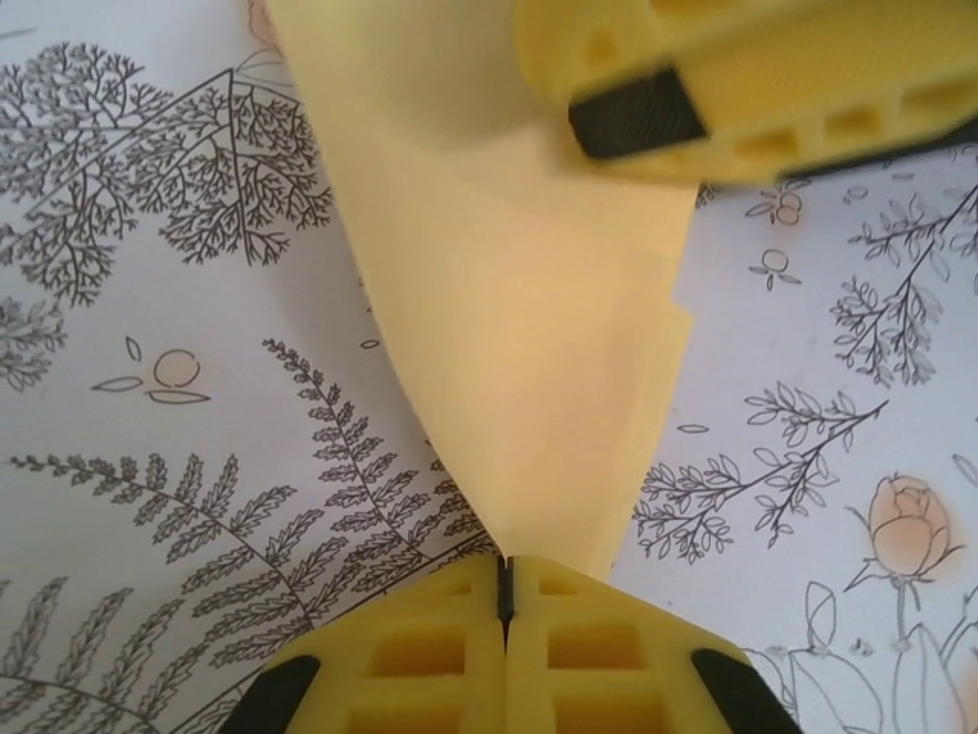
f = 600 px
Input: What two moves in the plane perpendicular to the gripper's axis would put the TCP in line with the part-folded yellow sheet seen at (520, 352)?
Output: 0.3cm right / 2.7cm up.
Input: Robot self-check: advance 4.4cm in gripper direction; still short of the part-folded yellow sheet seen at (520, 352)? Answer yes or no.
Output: No.
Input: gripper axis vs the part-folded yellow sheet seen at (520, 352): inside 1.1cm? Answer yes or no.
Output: No.
